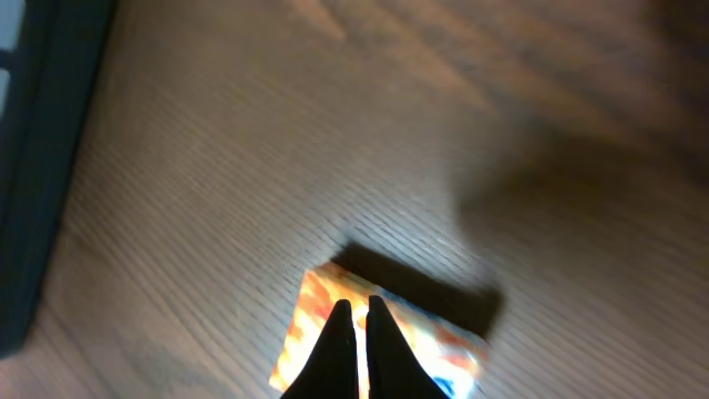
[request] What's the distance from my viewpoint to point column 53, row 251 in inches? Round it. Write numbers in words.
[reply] Ten inches
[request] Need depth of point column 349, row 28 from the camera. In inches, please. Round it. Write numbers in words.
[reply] Six inches
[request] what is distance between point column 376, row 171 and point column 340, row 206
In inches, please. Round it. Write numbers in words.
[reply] One inch
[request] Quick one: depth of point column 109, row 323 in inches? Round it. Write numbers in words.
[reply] Nine inches
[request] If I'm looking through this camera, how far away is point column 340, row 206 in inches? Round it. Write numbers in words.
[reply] Six inches
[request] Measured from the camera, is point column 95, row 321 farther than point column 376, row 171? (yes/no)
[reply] Yes
